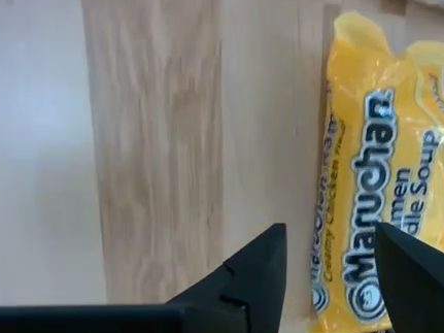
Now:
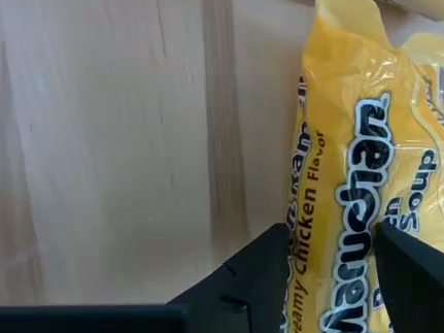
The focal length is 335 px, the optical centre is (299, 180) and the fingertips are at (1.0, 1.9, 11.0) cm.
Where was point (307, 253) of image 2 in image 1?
[333, 208]
